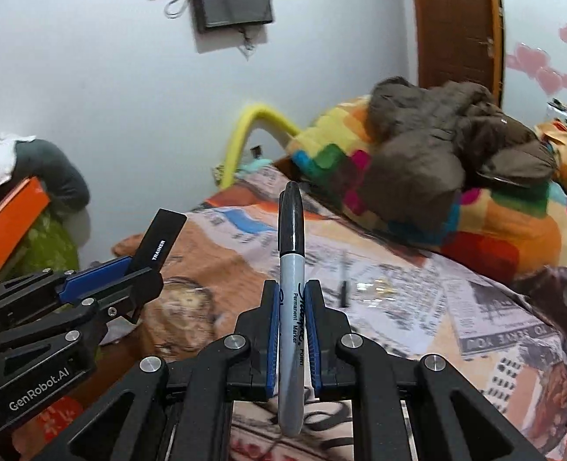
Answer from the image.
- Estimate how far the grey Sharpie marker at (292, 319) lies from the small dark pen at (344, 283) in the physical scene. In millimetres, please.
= 334
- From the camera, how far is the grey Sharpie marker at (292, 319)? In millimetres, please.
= 108
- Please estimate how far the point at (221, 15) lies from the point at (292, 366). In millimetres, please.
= 1283
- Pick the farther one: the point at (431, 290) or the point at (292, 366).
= point at (431, 290)
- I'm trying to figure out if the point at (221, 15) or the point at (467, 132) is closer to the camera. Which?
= point at (467, 132)
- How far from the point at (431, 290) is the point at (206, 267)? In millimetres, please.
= 383
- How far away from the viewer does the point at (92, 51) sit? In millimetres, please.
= 666
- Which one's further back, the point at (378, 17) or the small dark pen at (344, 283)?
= point at (378, 17)
